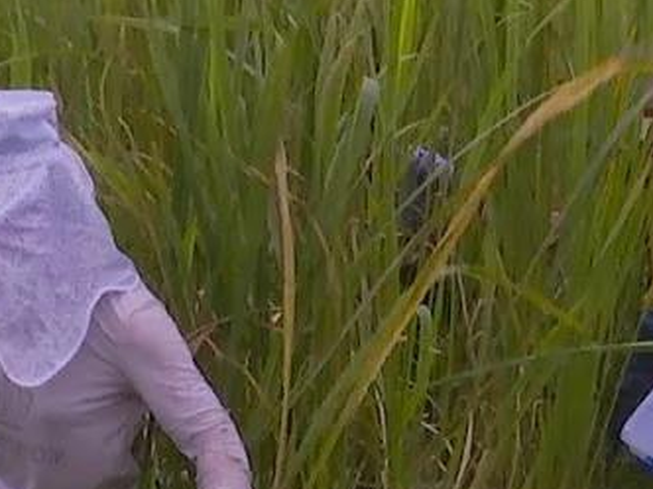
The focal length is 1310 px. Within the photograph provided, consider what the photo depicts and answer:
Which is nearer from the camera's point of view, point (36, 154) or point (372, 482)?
point (36, 154)

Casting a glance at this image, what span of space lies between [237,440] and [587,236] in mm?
795

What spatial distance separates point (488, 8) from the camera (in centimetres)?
205

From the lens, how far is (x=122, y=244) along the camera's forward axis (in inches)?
70.5

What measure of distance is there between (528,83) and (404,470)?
0.74 m

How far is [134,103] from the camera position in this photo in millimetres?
1970

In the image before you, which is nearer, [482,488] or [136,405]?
[136,405]

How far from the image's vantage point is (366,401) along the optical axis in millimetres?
1759

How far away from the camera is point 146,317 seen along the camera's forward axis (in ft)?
4.96

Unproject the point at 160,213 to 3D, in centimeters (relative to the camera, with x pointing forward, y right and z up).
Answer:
(170, -20, 4)

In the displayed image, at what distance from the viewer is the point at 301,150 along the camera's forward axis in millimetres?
1725

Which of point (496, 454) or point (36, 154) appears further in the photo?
point (496, 454)

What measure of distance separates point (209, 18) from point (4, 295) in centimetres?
43

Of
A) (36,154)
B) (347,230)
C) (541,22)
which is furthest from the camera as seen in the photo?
(541,22)

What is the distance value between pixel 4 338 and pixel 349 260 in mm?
440

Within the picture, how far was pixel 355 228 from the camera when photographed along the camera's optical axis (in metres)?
1.73

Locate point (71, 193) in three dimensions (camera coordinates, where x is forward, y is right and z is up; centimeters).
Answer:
(149, -27, 6)

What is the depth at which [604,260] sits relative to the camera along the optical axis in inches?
81.6

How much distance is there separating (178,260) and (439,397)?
548mm

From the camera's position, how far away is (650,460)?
8.25ft

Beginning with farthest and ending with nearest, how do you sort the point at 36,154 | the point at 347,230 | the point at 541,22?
the point at 541,22 > the point at 347,230 > the point at 36,154

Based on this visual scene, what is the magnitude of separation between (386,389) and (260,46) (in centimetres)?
50

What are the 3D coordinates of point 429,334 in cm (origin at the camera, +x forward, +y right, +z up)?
(171, 14, -12)
